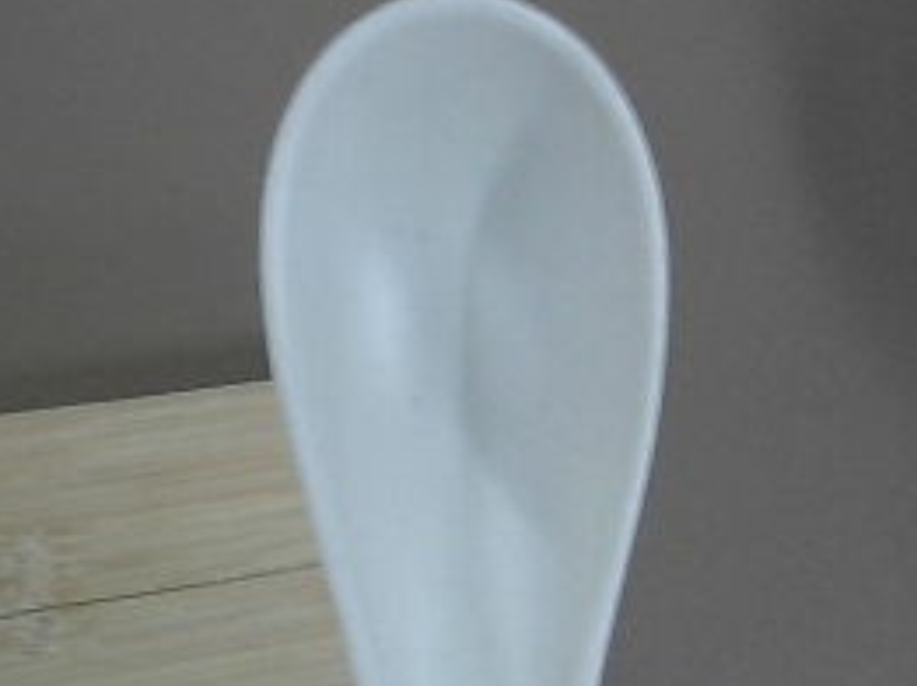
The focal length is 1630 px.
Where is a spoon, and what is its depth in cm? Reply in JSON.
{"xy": [463, 190], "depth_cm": 17.8}
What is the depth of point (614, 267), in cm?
17.4
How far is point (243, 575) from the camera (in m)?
0.293
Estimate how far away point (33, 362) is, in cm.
30.2
